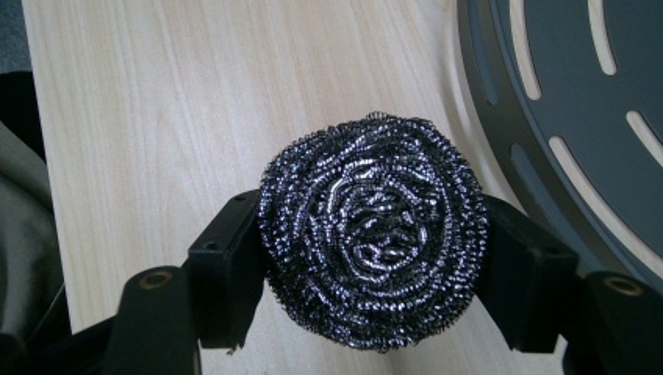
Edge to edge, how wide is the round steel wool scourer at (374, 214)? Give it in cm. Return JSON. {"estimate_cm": 4.5}
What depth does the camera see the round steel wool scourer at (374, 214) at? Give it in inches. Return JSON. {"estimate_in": 2.5}
